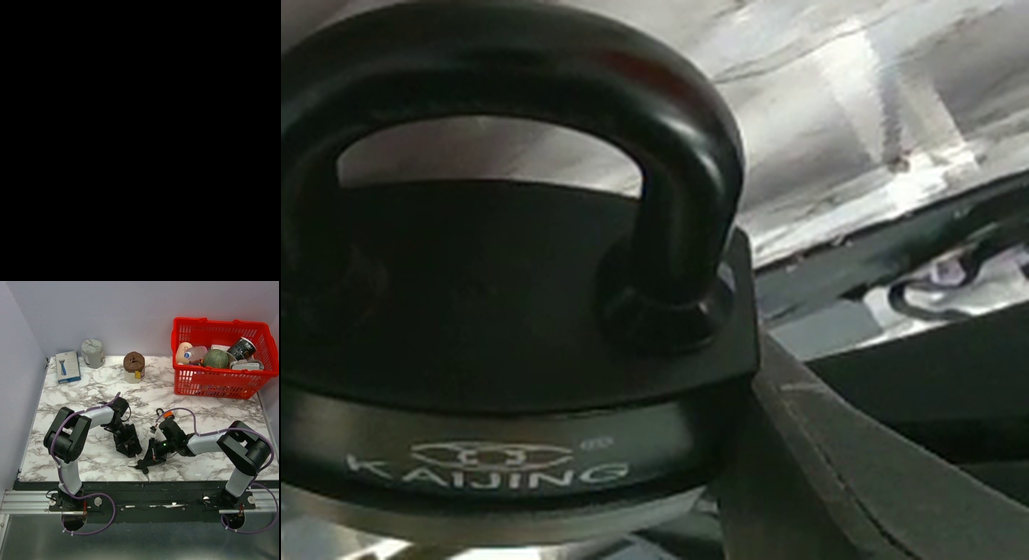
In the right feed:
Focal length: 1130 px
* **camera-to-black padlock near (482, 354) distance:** 11 centimetres
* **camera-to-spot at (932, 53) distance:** 18 centimetres
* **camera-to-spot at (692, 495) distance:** 13 centimetres
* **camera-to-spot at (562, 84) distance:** 8 centimetres
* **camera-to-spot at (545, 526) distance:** 12 centimetres
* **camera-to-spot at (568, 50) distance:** 8 centimetres
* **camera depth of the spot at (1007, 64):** 21 centimetres
